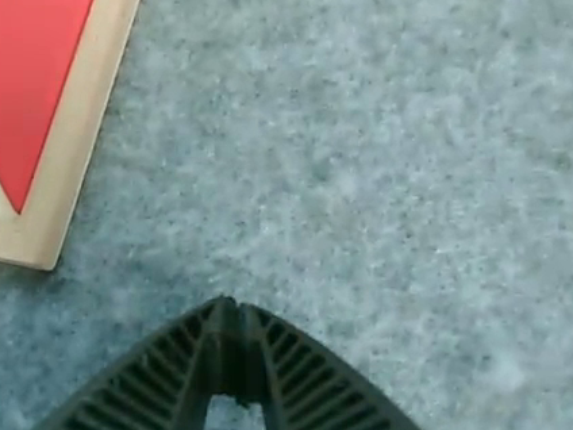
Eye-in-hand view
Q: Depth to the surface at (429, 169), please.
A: 16.1 centimeters, roughly.
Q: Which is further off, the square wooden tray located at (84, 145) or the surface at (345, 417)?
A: It's the square wooden tray located at (84, 145).
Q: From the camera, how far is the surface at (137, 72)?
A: It's 17.9 centimeters away.
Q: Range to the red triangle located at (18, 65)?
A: About 17.2 centimeters.
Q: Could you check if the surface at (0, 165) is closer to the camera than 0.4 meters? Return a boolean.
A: True
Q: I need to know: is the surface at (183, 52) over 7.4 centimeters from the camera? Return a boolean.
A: True
